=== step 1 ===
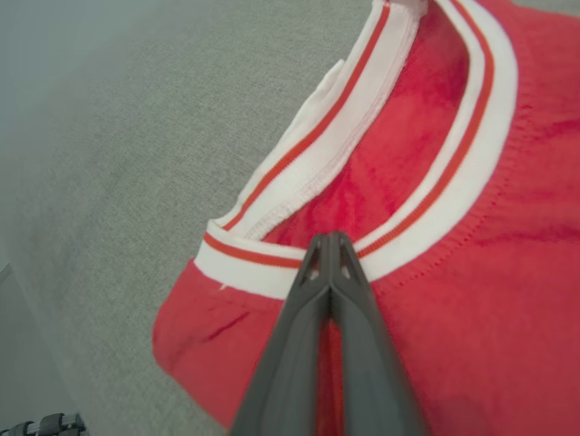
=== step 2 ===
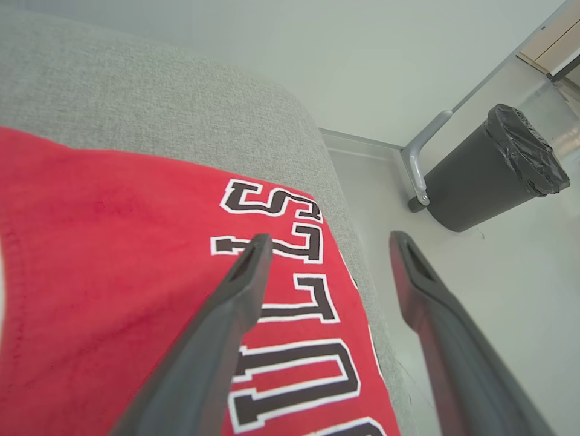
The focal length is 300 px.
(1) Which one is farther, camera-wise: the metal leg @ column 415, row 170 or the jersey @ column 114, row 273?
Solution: the metal leg
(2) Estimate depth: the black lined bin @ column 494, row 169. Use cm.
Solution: 72.2 cm
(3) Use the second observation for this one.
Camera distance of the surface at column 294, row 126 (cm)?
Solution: 29.5 cm
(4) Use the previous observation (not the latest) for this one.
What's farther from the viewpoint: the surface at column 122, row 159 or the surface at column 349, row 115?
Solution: the surface at column 122, row 159
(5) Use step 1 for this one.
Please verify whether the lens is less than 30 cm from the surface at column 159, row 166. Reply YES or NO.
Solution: YES
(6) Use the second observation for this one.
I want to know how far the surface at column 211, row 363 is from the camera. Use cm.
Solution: 6.8 cm
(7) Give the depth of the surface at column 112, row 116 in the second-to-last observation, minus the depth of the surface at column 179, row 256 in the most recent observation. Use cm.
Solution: 12.7 cm
